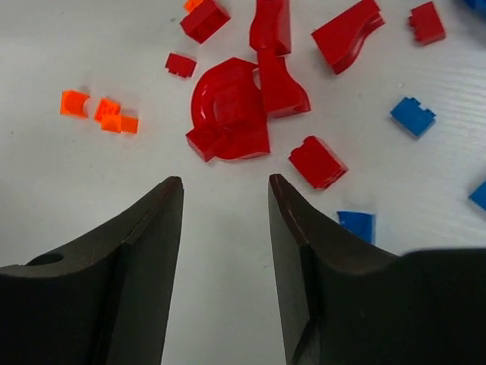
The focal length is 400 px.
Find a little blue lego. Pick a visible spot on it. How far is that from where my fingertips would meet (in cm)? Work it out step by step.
Where the fingertips would meet: at (225, 183), depth ≈ 14.9 cm
Little blue lego: at (414, 119), depth ≈ 16.6 cm
Forward = object depth − fingertip depth = 16.6 − 14.9 = 1.7 cm
Right of the fingertips ≈ 8.0 cm
Down from the fingertips ≈ -2.5 cm
Straight-line distance = √(forward² + right² + down²) = √(1.7² + 8.0² + (-2.5)²) = 8.6 cm
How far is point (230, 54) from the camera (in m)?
0.222
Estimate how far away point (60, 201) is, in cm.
26.8
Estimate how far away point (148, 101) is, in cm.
24.4
